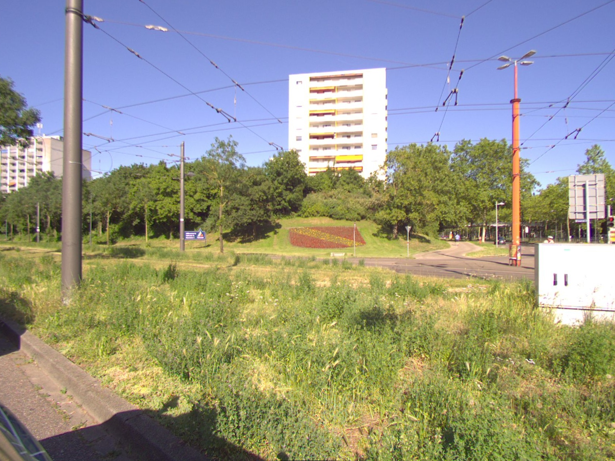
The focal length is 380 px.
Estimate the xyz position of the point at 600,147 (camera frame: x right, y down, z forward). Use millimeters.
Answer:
(41116, -11387, 53485)

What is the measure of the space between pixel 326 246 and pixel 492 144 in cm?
4331

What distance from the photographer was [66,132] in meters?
7.01

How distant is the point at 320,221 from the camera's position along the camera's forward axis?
53.1m

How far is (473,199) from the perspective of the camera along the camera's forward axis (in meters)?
70.1

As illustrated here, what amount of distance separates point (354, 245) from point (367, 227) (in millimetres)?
7988

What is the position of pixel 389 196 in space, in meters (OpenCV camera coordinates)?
(10.70, -4.26, 50.11)

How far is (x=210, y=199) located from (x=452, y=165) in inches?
1747

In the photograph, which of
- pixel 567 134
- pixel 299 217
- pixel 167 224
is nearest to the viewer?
pixel 567 134

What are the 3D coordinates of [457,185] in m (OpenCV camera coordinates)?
(26.62, -7.77, 67.89)

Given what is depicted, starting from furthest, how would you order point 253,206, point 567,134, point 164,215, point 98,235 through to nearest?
1. point 98,235
2. point 164,215
3. point 253,206
4. point 567,134

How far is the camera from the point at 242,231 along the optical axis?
170 ft

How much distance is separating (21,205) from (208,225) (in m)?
30.2

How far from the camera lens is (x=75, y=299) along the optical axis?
6591 millimetres

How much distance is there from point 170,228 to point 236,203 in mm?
17651

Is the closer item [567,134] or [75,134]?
[75,134]

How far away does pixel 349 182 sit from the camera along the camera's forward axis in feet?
204

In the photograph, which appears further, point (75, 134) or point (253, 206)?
point (253, 206)

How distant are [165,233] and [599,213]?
54.9 meters

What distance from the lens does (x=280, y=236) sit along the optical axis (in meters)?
48.8

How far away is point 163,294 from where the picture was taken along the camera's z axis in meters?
8.93

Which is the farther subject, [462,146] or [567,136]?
[462,146]

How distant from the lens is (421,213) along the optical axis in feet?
153
